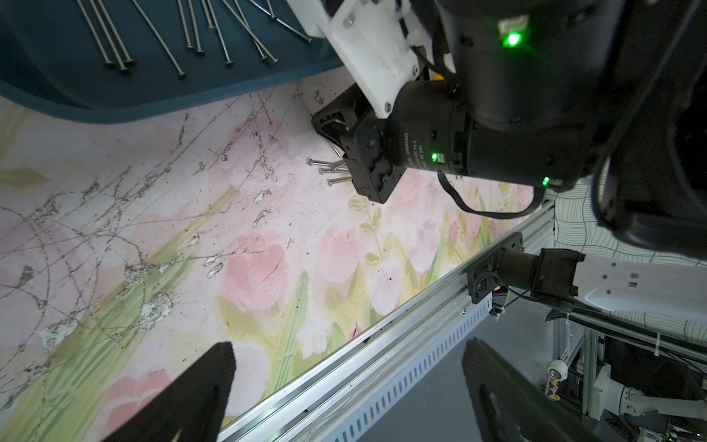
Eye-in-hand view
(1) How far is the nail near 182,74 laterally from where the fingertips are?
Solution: 13 centimetres to the left.
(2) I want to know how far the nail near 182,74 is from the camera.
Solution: 19 centimetres.
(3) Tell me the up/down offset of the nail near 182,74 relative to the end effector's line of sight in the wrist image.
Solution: 9 centimetres up.
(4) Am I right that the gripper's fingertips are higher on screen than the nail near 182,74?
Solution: No.
